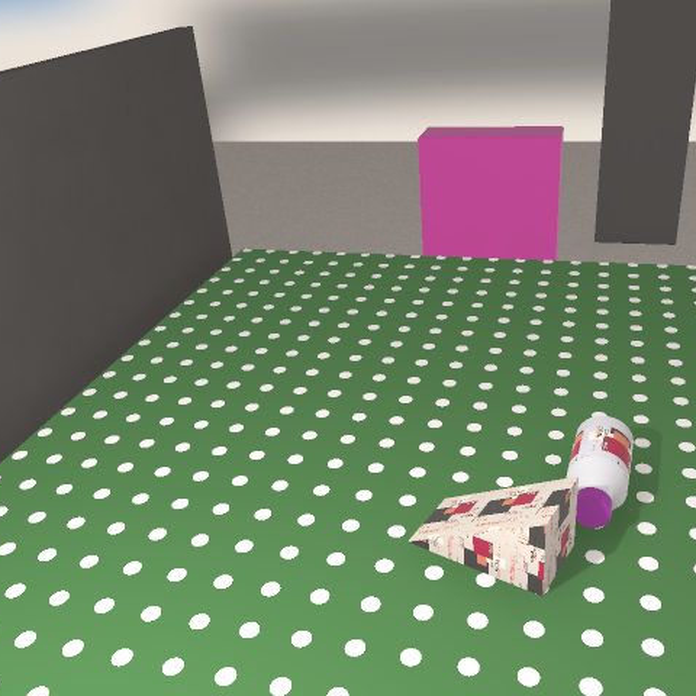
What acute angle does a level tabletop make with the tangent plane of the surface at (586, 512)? 90°
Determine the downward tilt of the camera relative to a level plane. 28°
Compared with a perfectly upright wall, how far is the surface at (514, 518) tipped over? 60°
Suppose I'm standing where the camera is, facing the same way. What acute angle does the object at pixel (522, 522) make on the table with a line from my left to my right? 36°
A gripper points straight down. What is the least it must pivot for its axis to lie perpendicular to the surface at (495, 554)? 90°
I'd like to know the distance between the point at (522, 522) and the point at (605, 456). 11.5 cm
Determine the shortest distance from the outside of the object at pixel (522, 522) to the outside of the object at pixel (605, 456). 1.1 cm
